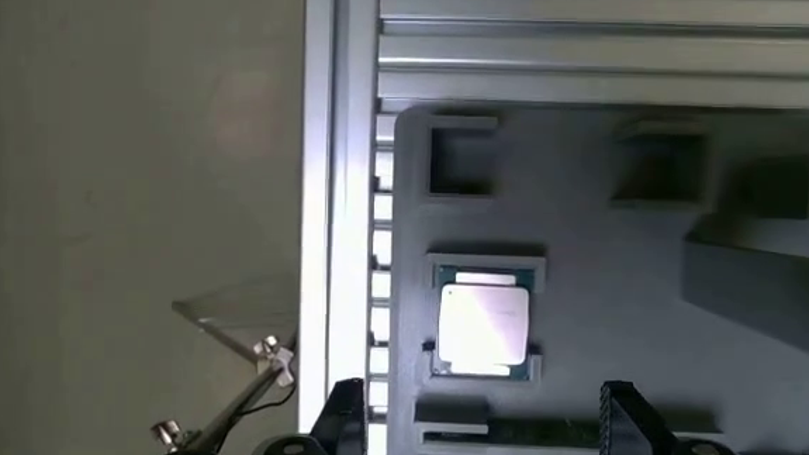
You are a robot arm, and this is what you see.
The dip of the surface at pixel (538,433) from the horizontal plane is 88°.
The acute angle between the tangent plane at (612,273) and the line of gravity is 89°.
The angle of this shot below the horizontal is 85°.
